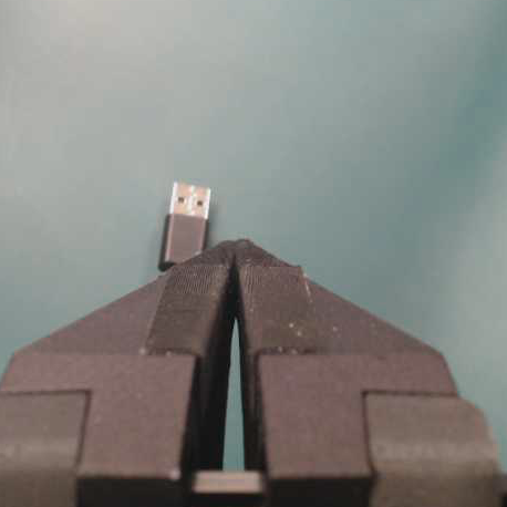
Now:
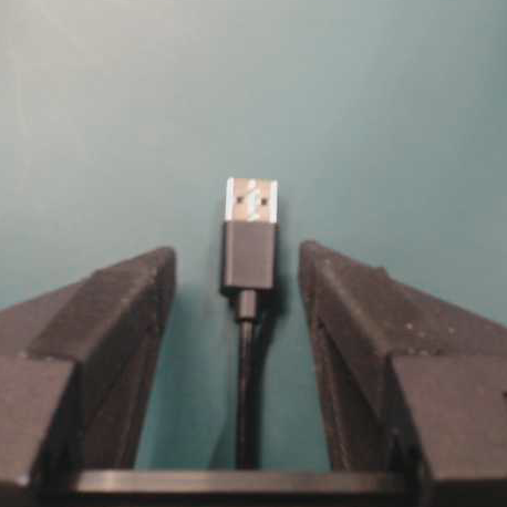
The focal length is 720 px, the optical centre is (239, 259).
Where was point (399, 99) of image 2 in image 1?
[306, 152]
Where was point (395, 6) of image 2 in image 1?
[311, 84]
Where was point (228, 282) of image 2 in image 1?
[166, 260]
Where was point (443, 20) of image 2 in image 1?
[345, 100]
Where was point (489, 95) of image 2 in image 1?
[373, 158]
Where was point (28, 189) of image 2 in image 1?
[16, 184]
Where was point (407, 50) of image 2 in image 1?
[316, 118]
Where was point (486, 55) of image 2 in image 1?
[374, 129]
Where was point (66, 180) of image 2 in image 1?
[47, 181]
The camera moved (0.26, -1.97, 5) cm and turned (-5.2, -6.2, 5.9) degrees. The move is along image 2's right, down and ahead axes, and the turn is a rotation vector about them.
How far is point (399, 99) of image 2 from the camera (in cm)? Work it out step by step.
In image 1: (306, 152)
Lens distortion: small
Corrected for the turn = (306, 152) rotated by (5.2, 6.2, -5.9) degrees = (372, 71)
Disparity in y = 71 - 99 = -28 px
Pixels from centre = 71 - 259 = -188 px
Depth = (focal length × move down - pixels from centre × move ahead) / disparity = (720 × (-1.97) - (-188) × 5) / (-28) = (-1418.4 - (-940)) / (-28) = -478.4 / (-28) = 17.1 cm
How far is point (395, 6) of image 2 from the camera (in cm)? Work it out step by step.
In image 1: (311, 84)
Lens distortion: small
Corrected for the turn = (311, 84) rotated by (5.2, 6.2, -5.9) degrees = (371, -1)
Disparity in x = 371 - 395 = -24 px
Pixels from centre = 371 - 239 = 132 px
Depth = (focal length × move right - pixels from centre × move ahead) / disparity = (720 × 0.26 - 132 × 5) / (-24) = (187.2 - 660) / (-24) = -472.8 / (-24) = 19.7 cm
